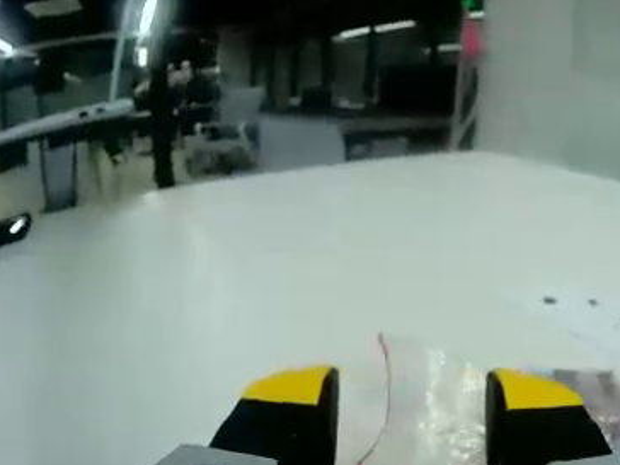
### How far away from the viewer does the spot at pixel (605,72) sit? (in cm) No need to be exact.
144 centimetres or so.

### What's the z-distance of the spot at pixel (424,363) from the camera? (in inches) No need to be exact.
7 inches or so.

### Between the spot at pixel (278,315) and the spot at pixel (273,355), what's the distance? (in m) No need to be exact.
0.04 metres or so.

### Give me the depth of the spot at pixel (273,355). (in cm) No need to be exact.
I'd estimate 20 centimetres.

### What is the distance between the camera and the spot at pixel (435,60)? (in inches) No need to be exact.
112 inches.

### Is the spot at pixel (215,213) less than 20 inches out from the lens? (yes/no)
yes

